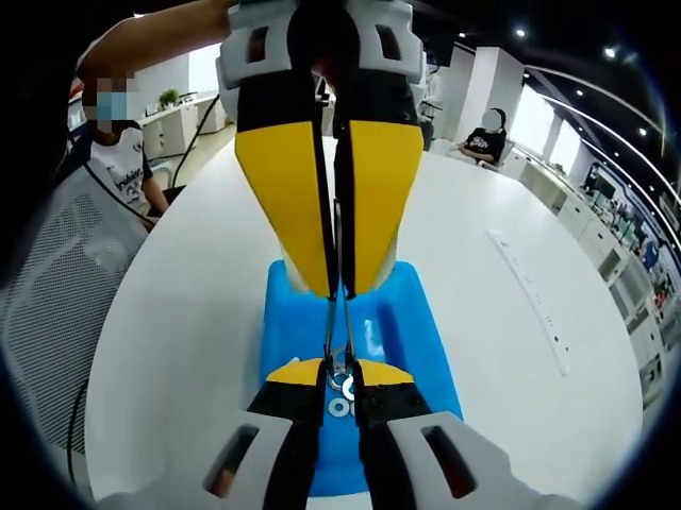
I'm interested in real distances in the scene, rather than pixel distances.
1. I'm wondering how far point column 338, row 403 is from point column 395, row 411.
102 mm
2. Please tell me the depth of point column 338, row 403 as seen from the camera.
145 mm
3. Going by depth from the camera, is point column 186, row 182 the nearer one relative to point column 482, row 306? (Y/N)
N
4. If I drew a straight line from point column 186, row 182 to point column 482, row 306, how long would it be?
2454 mm
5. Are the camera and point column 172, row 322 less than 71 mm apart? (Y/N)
N
